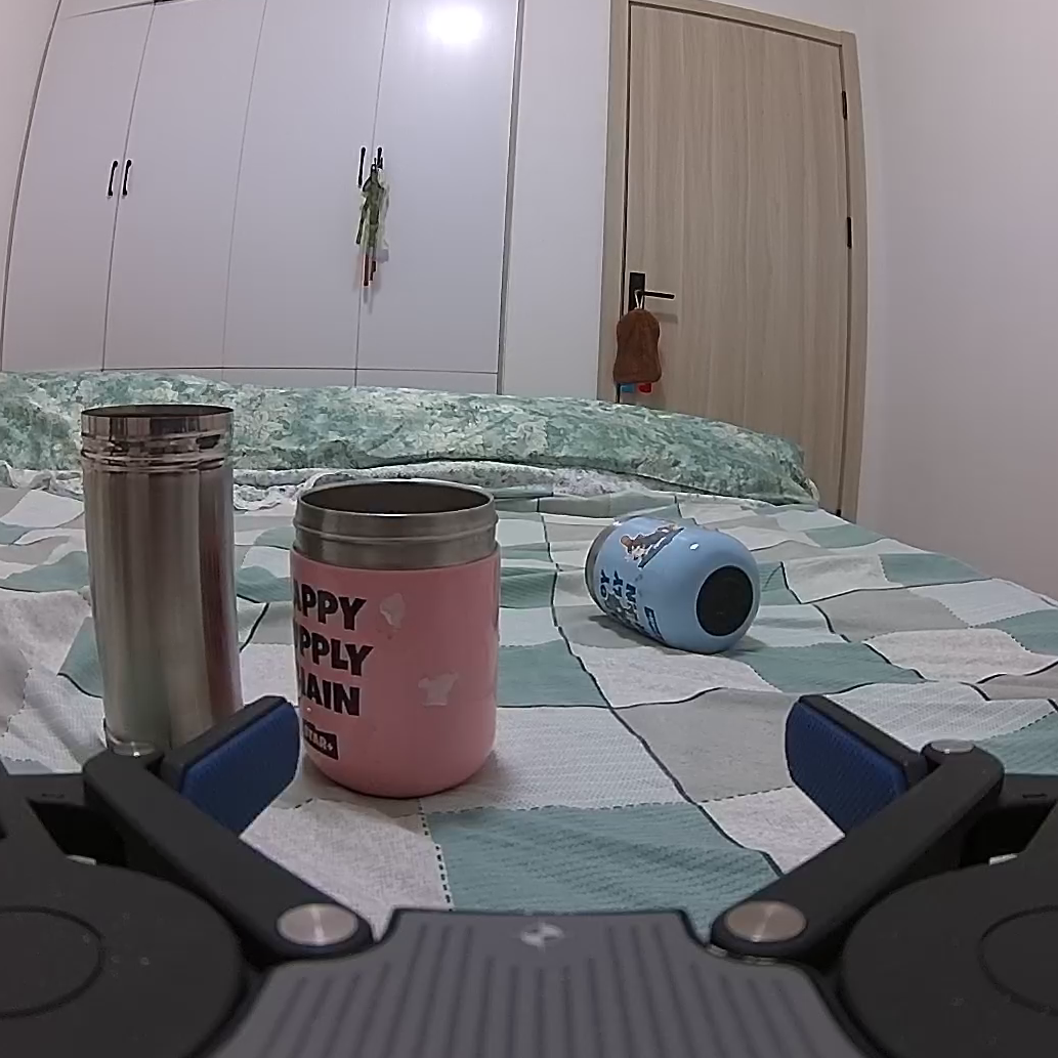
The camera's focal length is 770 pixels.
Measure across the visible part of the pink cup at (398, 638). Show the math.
Physical span ~ 7.8 cm
Opposite edges: (294, 638), (498, 638)
Span in pixels = 498 - 294 = 204 px
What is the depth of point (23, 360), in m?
2.125
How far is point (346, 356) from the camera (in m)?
2.264
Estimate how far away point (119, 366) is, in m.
2.174
